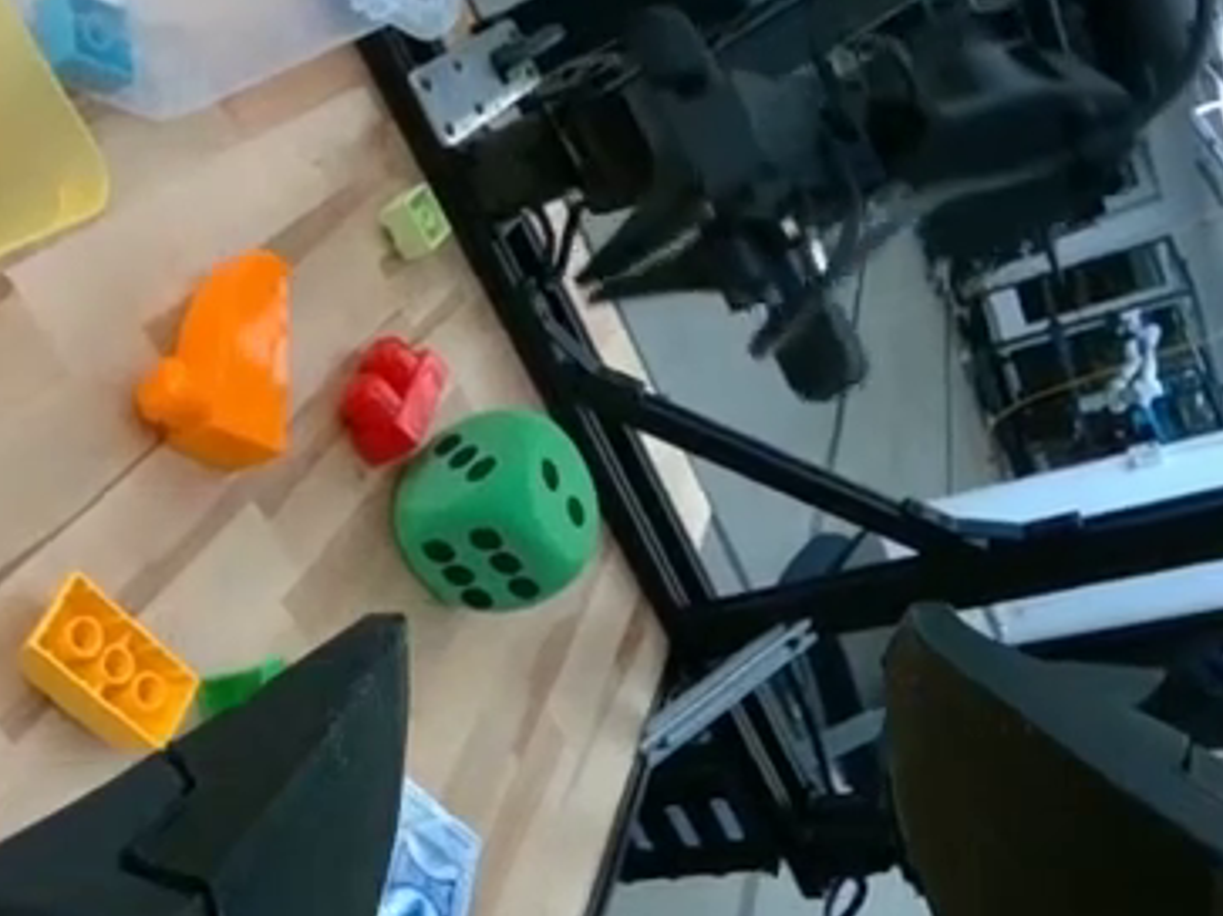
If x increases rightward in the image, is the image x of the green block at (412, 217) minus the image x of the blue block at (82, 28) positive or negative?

positive

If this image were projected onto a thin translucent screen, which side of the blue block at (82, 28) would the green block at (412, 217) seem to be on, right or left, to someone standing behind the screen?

left

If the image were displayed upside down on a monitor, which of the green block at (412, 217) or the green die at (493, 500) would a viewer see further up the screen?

the green die

